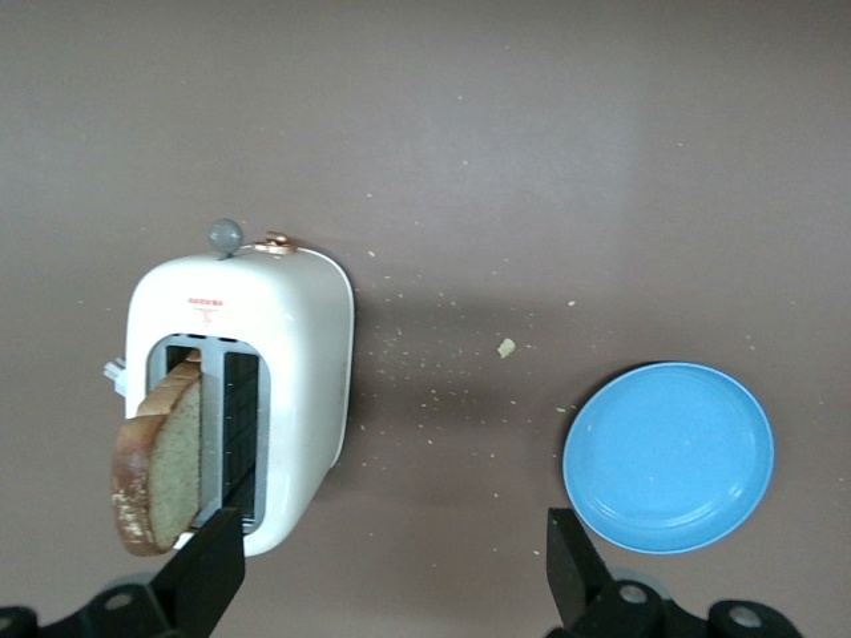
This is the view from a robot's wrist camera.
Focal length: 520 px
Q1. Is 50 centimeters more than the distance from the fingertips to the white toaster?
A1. yes

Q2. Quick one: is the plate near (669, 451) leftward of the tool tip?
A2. no

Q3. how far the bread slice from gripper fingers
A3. 20.4 centimeters

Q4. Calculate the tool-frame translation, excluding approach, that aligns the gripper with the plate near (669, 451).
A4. right by 24.6 centimeters / down by 9.2 centimeters

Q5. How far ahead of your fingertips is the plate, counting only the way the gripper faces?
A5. 33.5 centimeters

